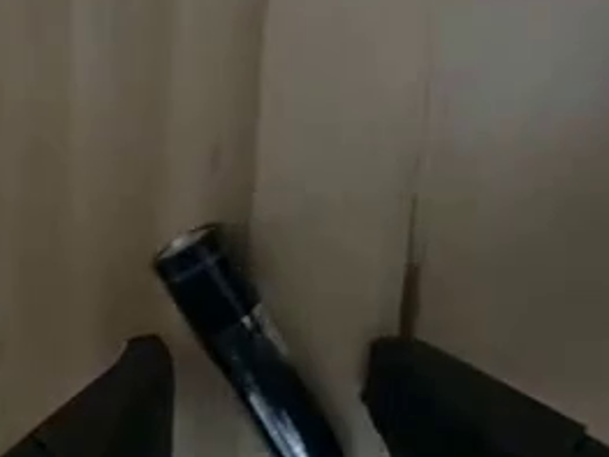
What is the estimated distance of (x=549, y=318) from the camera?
0.344 ft

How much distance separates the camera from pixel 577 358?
0.349ft

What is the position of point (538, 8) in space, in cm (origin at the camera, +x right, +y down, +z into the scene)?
(2.7, -2.6, 9.4)

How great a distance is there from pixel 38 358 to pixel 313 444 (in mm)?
41

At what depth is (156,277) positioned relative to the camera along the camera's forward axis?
0.332 ft

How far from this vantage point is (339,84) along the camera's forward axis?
0.314 ft

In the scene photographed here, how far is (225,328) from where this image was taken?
3.92 inches

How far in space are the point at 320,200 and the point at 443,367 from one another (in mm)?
26

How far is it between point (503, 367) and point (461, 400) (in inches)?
0.92

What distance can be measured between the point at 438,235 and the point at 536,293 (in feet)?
0.050

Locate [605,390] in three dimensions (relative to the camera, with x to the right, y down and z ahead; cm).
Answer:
(4.0, 2.2, 10.8)

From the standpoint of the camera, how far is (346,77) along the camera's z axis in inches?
3.76

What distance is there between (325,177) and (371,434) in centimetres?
3.8

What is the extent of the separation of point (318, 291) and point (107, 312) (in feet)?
0.097

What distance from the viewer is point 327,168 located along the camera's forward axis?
0.323 feet

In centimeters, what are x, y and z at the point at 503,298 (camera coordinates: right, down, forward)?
(2.6, 0.9, 10.4)

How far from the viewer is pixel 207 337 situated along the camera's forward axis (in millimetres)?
100

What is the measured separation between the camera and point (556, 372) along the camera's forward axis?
0.351ft
